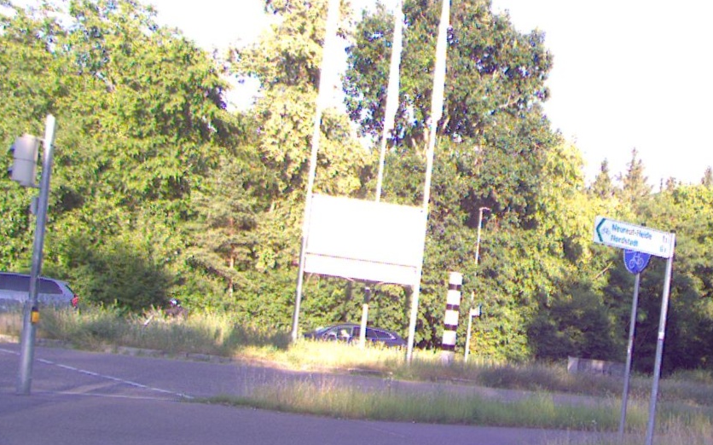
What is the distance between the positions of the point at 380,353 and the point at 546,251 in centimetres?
2999

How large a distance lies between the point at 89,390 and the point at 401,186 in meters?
34.3

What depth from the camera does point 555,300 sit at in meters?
51.1

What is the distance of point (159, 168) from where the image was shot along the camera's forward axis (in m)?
50.8

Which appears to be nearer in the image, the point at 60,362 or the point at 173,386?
the point at 173,386

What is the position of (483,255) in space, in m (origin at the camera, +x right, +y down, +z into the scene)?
(7.27, 1.74, 48.24)

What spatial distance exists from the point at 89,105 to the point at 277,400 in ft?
154

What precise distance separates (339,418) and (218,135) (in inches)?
1697

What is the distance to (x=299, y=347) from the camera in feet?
76.6

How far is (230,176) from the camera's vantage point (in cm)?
4832

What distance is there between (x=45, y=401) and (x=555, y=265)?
45314mm

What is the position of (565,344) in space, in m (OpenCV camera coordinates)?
(12.88, 7.13, 50.38)

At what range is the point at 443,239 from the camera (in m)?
51.3

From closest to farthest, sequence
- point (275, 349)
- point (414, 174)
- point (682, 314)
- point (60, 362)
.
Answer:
point (60, 362), point (275, 349), point (414, 174), point (682, 314)

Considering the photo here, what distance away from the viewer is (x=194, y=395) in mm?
14118

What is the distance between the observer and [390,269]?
24.1 meters

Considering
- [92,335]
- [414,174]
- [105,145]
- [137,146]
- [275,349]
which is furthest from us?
[105,145]

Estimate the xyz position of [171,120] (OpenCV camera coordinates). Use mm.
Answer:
(-10246, -5377, 52799)

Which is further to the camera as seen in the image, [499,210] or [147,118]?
[147,118]

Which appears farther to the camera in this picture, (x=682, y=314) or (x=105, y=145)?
(x=682, y=314)

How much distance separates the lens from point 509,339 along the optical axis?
4840 cm

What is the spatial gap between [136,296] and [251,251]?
12514 millimetres

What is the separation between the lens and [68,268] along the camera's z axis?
43389mm
